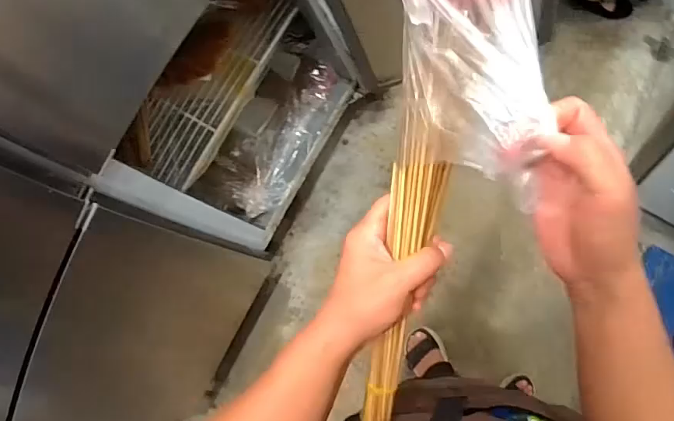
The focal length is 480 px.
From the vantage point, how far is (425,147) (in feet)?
1.049

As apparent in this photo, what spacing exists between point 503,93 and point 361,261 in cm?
15.9

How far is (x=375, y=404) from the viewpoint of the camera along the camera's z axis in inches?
15.44

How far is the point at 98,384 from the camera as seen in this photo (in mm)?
994

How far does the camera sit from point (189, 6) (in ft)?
3.769

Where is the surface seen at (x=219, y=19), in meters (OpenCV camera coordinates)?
(-0.299, -0.456, 1.083)

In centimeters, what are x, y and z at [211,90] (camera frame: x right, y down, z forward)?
(-29.7, -27.2, 106.6)

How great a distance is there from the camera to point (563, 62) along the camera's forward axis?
1.391 m

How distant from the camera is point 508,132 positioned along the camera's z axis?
0.850 feet

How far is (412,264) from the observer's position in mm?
341

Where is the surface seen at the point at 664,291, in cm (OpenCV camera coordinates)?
(84.6, 23.4, 103.4)

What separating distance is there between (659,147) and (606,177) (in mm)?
725

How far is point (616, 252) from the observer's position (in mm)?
243

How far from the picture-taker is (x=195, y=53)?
108.4 centimetres
